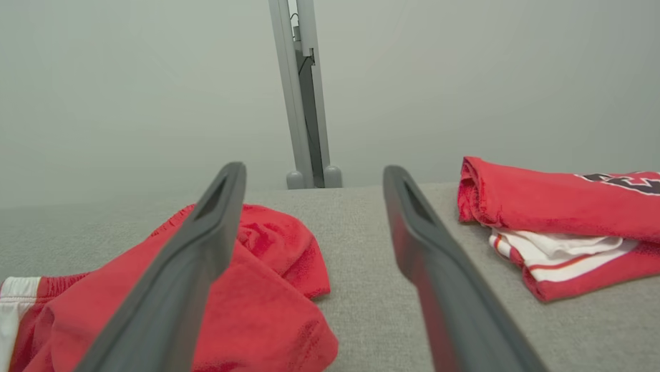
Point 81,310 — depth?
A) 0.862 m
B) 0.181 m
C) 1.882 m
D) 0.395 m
B)
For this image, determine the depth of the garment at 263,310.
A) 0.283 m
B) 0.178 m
B)
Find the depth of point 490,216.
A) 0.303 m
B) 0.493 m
A)
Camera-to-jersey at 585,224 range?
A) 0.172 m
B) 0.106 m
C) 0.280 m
C)
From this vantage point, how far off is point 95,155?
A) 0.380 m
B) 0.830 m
B)
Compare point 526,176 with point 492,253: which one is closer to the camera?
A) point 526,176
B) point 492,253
B)
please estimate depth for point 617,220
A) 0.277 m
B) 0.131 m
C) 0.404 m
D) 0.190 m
A)
